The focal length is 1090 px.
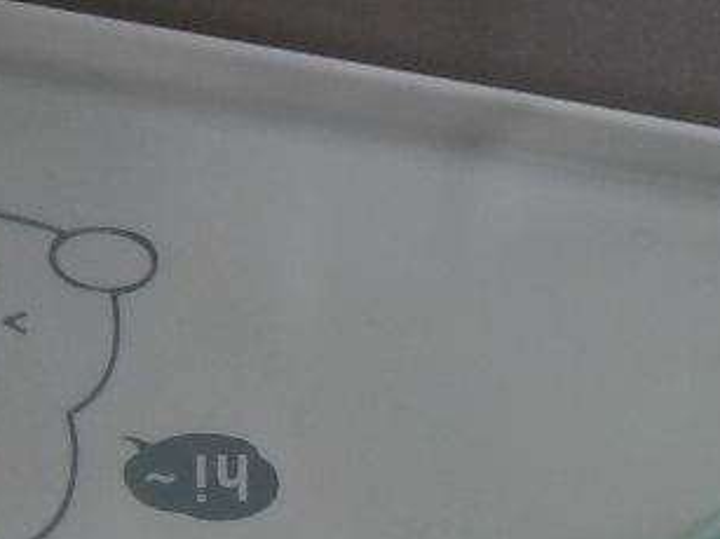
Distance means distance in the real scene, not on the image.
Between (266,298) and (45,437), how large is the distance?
0.158 feet

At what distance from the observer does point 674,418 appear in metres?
0.212

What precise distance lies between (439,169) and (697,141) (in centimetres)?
5.1

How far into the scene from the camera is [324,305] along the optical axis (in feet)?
0.693

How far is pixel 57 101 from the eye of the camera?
212mm

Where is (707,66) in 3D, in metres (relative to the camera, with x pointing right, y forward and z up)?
(0.071, 0.220, 0.041)

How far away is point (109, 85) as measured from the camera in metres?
0.212

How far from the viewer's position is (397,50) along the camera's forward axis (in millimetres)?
217

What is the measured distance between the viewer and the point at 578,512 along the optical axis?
21.0 cm

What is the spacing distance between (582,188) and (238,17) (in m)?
0.075

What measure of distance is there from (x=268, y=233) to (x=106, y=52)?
44 mm

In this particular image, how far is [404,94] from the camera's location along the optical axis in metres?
0.211

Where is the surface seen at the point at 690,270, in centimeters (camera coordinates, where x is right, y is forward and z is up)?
(6.6, 21.4, 0.0)

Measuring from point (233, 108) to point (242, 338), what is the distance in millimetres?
44

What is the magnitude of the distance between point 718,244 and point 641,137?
0.027 meters

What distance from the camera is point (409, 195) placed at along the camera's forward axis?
0.213 metres

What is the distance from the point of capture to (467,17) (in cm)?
21.8

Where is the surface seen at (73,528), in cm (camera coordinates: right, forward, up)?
(-5.3, 20.6, -4.8)
